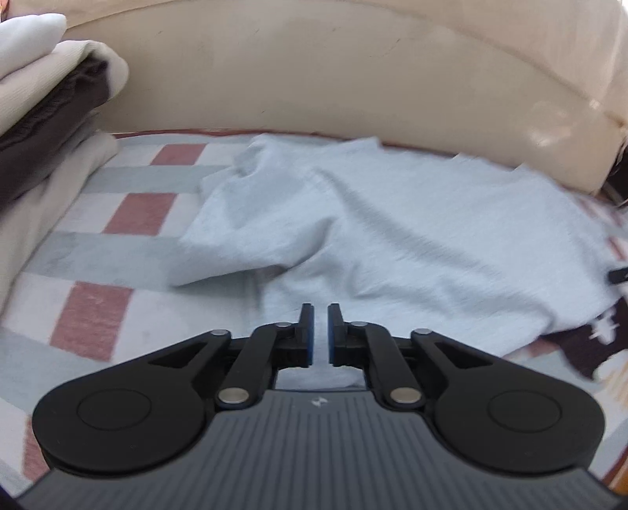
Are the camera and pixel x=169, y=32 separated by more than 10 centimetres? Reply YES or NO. YES
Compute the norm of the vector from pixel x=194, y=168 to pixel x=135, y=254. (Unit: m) 0.143 metres
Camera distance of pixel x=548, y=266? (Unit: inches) 10.2 inches
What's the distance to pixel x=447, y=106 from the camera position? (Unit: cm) 41.7 centimetres
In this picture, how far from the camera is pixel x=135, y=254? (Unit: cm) 21.0 centimetres
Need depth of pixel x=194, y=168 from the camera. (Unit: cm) 30.9 centimetres
